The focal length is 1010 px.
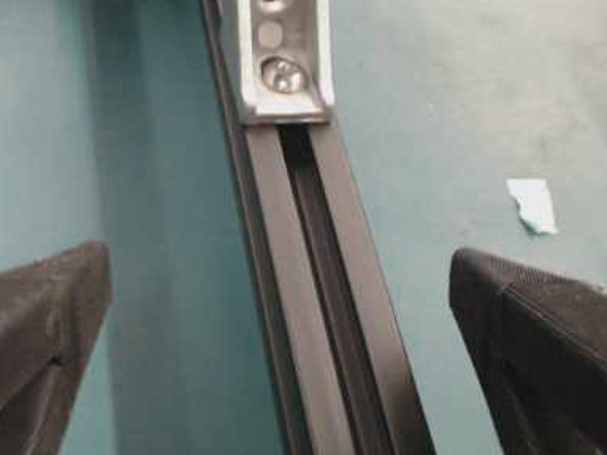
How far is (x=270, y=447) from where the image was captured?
0.193m

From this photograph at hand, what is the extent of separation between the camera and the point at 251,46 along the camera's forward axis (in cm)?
19.9

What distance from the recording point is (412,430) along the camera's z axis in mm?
158

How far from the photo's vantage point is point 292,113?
19.9cm

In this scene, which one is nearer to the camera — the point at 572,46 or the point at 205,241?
the point at 205,241

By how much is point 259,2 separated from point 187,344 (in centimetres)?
7.1

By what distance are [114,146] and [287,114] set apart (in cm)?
5.9

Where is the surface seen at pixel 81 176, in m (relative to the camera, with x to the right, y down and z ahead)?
(-0.051, -0.012, 0.231)

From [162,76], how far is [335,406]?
12.6 cm

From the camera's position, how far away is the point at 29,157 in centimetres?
23.3

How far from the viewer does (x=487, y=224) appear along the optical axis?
9.60 inches

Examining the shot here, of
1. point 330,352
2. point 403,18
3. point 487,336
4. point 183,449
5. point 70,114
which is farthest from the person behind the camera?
point 403,18

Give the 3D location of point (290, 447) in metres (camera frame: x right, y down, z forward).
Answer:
(-0.002, 0.036, 0.165)

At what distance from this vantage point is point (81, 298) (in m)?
0.148

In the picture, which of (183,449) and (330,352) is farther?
(183,449)

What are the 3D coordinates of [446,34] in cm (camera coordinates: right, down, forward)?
(4.1, -5.6, 29.2)

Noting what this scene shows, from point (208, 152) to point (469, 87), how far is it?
79mm

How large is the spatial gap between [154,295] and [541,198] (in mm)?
101

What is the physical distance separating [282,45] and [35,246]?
2.69 inches

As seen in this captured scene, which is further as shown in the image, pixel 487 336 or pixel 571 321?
pixel 487 336

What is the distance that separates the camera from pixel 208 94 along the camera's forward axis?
0.257m

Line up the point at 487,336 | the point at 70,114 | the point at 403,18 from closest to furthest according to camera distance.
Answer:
the point at 487,336, the point at 70,114, the point at 403,18

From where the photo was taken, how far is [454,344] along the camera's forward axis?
0.218 m
